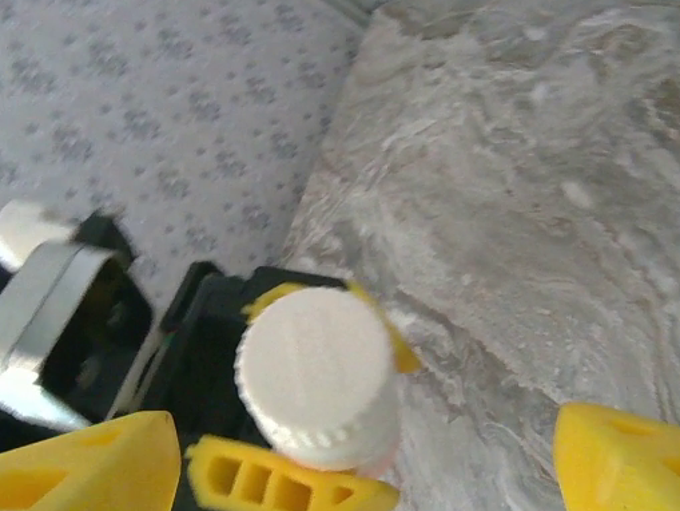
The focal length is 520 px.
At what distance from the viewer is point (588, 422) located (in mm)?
82

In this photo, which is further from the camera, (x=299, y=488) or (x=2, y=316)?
(x=299, y=488)

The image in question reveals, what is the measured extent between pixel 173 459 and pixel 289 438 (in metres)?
0.042

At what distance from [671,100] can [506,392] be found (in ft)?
0.756

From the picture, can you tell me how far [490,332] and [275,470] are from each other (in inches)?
10.99

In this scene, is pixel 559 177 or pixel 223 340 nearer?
pixel 223 340

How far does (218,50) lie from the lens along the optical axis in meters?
0.716

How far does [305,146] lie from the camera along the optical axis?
2.639 feet

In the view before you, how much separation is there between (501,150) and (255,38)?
0.444 meters

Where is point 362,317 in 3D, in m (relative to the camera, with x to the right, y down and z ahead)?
(0.006, 0.017, 0.144)

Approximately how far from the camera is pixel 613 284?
1.096 ft

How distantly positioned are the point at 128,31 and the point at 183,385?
1.988 ft

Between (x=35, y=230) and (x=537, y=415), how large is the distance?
0.316 meters

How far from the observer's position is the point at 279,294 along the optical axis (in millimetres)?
201

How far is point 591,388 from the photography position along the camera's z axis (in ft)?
1.071

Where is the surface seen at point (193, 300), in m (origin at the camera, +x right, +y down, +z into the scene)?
(-0.060, 0.018, 0.217)

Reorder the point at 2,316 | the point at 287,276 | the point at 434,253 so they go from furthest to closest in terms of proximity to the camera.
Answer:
the point at 434,253
the point at 287,276
the point at 2,316

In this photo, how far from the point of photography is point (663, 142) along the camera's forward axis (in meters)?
0.334

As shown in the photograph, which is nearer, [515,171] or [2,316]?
[2,316]

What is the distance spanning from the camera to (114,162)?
0.678 meters

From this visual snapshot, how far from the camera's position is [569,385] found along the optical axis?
338 millimetres

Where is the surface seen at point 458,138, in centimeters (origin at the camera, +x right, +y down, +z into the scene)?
(11.8, -11.6, 50.7)

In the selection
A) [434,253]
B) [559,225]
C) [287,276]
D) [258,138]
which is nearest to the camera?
[287,276]
